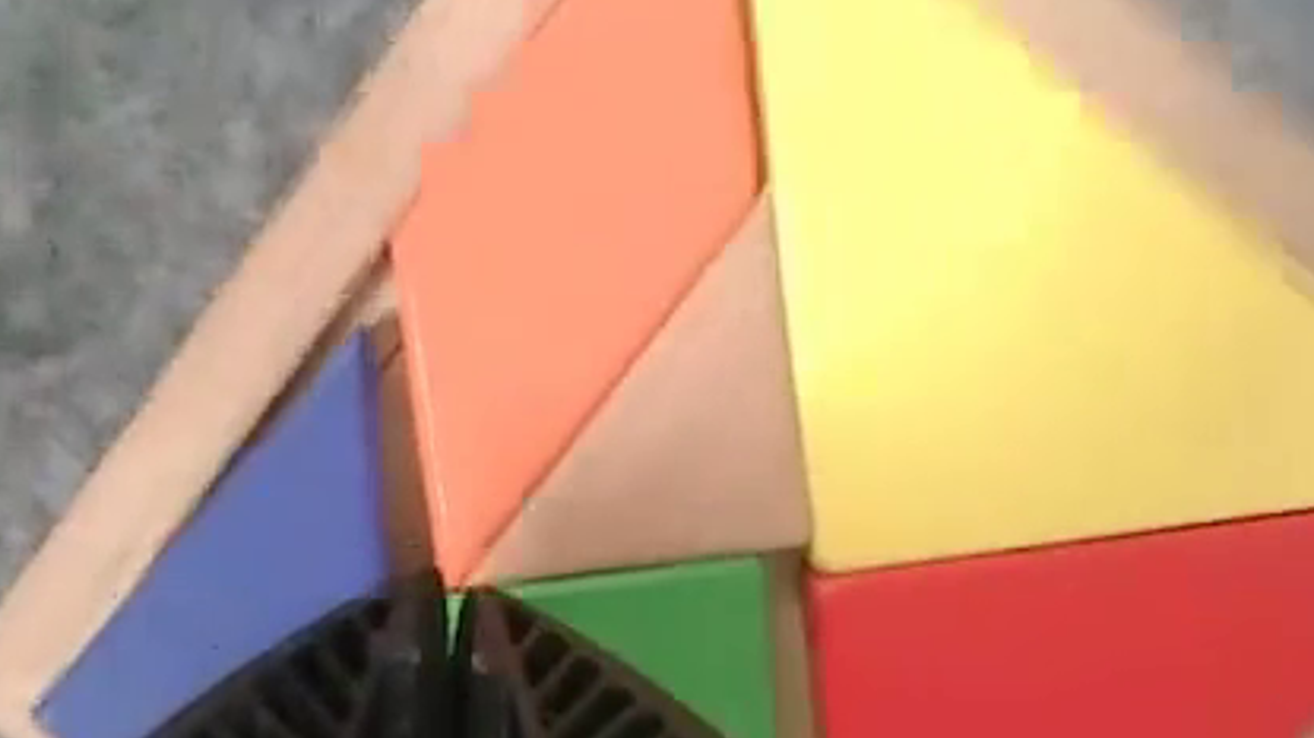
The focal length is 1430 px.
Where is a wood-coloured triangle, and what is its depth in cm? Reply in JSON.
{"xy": [688, 467], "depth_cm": 14.3}
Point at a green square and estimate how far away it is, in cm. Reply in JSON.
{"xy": [688, 625], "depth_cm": 14.2}
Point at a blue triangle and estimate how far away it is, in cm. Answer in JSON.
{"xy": [280, 546], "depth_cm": 14.5}
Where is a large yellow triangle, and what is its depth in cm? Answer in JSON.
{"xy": [1046, 349], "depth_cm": 13.6}
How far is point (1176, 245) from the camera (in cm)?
13.5
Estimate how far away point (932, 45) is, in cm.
13.4
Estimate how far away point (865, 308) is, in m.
0.137
